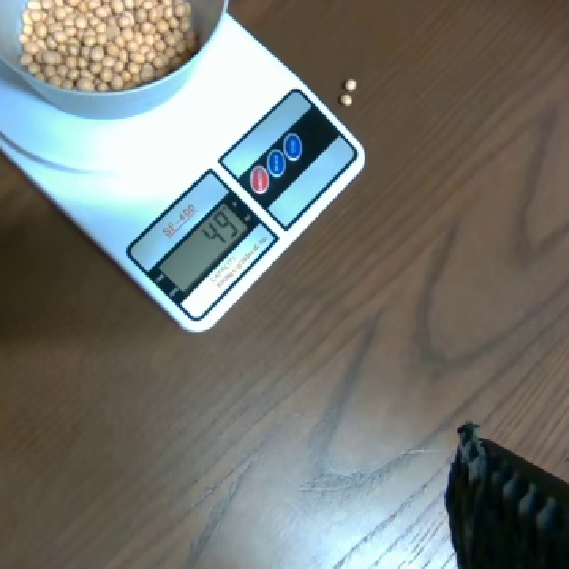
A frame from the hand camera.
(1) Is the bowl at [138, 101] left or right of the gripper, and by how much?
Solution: It comes to 3.5 centimeters to the left.
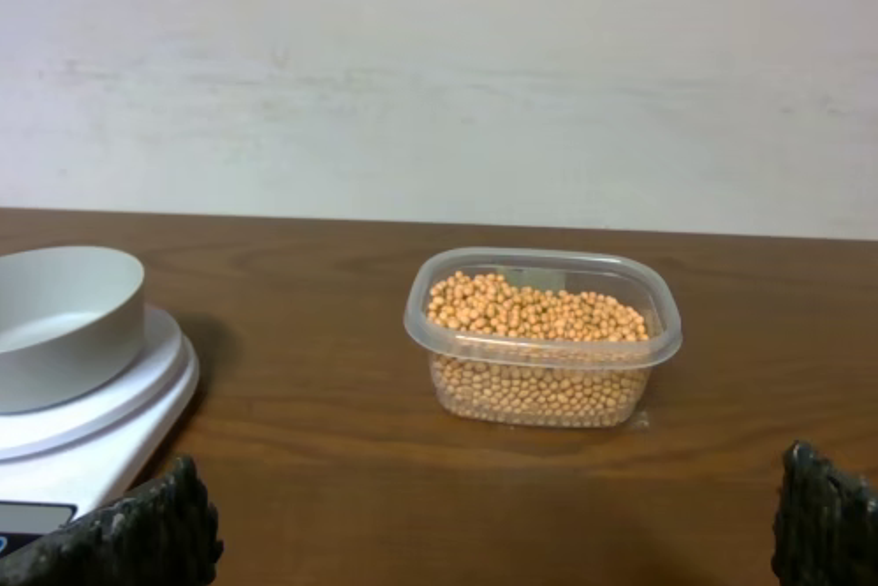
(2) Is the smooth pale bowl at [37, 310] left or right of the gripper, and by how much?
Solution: It comes to 27.9 centimeters to the left.
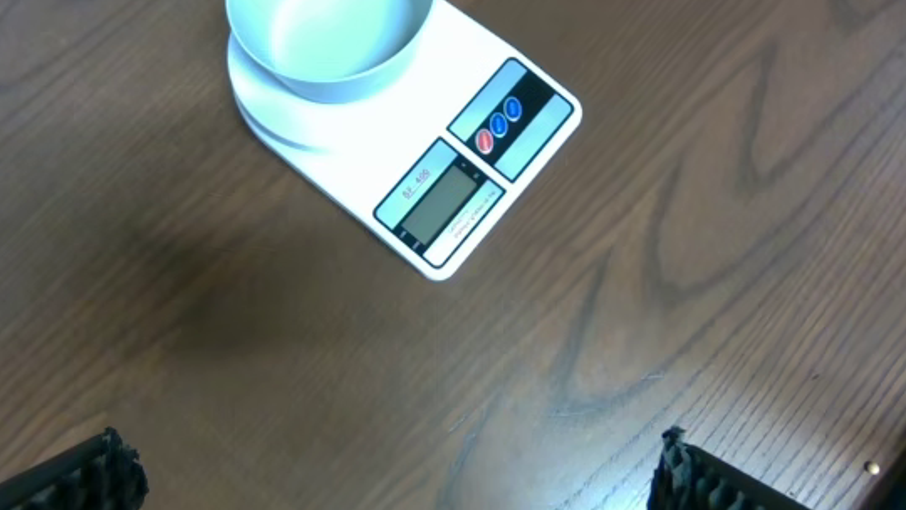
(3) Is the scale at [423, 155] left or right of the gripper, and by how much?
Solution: It comes to 1.5 centimeters to the right.
